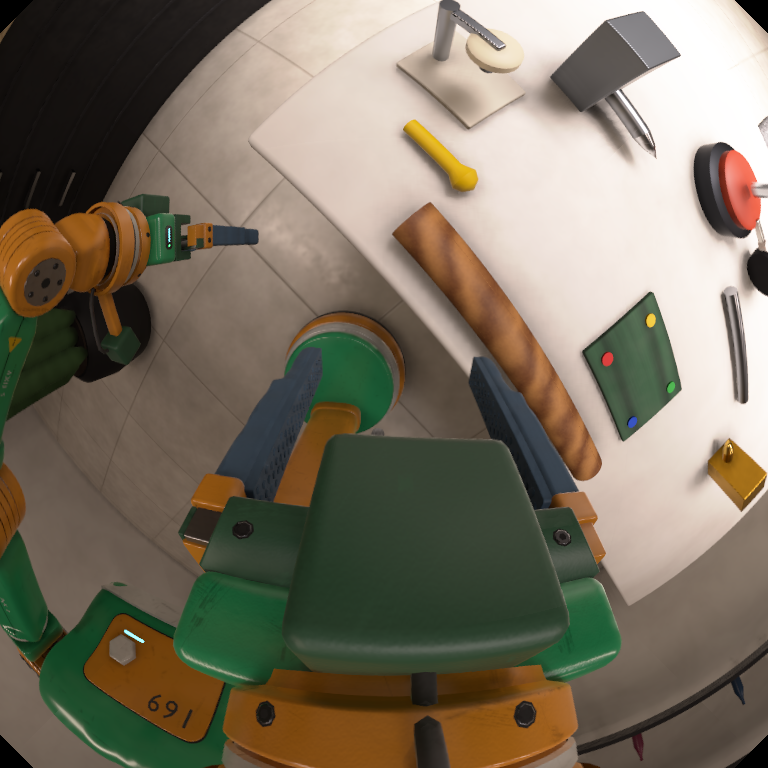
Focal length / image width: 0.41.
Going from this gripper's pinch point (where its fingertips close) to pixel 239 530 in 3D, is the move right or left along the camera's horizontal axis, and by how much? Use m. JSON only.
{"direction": "left", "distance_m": 0.036}

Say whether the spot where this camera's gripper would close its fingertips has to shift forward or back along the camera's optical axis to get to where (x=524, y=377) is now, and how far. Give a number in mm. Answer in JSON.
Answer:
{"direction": "forward", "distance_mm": 100}

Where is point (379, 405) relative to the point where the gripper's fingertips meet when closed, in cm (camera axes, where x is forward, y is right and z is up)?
(80.3, -2.1, -7.7)

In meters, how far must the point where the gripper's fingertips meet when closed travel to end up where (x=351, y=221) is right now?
0.172

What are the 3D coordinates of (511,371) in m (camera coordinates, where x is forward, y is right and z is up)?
(0.273, 0.117, 0.012)

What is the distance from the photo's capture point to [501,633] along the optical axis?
0.023 meters

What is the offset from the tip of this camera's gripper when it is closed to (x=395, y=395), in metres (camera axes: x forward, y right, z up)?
(0.832, 0.030, -0.047)

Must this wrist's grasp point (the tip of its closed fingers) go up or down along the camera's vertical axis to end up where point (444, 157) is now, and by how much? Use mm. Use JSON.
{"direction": "up", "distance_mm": 183}

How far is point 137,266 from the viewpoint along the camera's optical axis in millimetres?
168

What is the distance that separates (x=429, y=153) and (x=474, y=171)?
4.3cm

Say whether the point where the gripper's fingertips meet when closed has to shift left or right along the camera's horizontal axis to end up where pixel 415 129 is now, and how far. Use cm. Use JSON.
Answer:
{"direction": "right", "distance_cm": 2.0}

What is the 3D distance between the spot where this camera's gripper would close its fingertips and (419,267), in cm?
14.8

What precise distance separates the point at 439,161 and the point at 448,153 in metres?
0.011

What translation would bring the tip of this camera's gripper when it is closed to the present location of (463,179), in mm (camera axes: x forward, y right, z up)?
(49, 59, 160)

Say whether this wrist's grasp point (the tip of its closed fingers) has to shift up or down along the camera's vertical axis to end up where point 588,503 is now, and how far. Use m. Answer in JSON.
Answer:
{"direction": "down", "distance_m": 0.044}

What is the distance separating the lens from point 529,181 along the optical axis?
23.1cm

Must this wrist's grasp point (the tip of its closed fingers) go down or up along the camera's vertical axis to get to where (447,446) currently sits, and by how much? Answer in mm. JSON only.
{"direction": "down", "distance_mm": 20}

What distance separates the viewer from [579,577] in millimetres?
45

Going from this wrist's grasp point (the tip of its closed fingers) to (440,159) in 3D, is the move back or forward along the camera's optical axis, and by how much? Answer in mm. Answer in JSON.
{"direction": "forward", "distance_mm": 49}

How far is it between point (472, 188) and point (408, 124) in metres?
0.082
